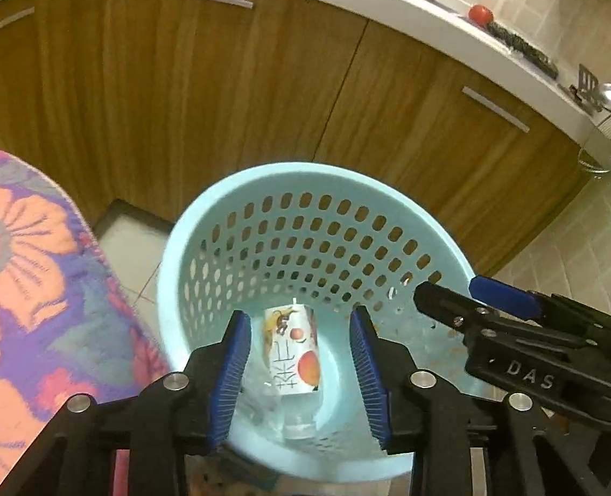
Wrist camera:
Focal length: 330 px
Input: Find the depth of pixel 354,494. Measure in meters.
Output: 0.655m
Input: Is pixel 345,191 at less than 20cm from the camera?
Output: no
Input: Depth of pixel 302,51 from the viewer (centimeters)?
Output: 46.3cm
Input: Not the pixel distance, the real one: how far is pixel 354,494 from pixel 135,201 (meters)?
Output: 0.998m
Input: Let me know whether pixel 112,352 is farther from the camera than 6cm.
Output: yes
